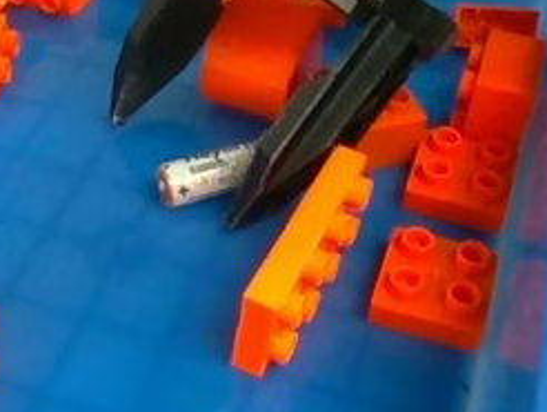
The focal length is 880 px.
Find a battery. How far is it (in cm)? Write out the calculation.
Pixel: (192, 179)
Opposite edges: (159, 188), (247, 165)
Apparent size = √((247 − 159)² + (188 − 165)²) = 91 px
True size ≈ 2.7 cm
Depth = focal length × true size ÷ apparent size = 880 × 2.7 ÷ 91 = 26.1 cm
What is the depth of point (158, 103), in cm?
29.4
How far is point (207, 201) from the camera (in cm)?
26.4
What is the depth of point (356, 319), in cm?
23.4
